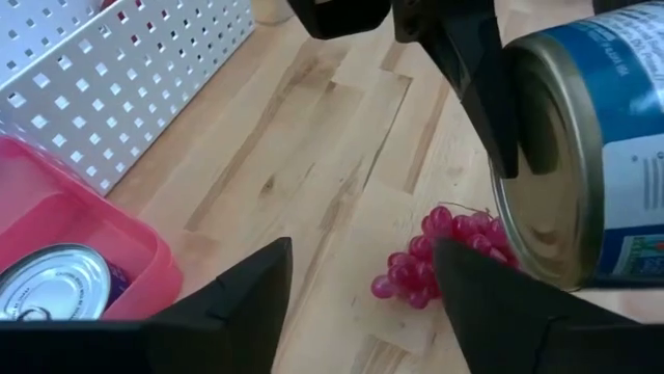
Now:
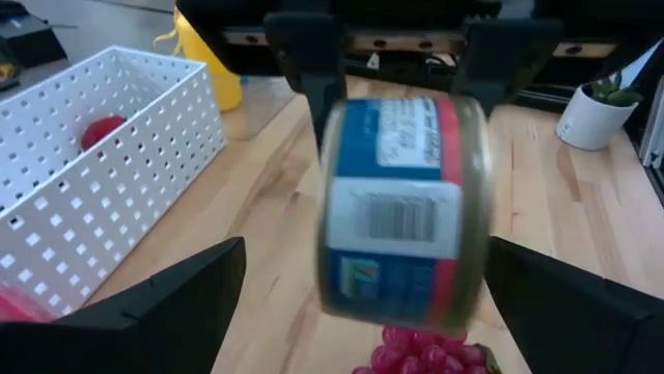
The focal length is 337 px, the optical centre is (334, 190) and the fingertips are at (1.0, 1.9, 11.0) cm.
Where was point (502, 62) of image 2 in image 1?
out of view
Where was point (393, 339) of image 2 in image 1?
[433, 228]
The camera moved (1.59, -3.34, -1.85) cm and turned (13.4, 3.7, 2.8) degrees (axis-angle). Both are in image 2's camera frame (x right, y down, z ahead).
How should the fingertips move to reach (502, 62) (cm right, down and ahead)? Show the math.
Match in image 1: out of view, so can't triangulate
Depth by eye ≈ 12.3 cm
Right of the camera = (x - centre x) · depth / focal length = (502 - 334) · 12.3 / 337 = 6.1 cm
Down from the camera = (y - centre y) · depth / focal length = (62 - 190) · 12.3 / 337 = -4.7 cm
From the fingertips = (right, down, depth) - fingertips = (6.1, -4.7, 12.3) - (1.0, 1.9, 11.0) = (5.1, -6.6, 1.3) cm
Between the fingers? no
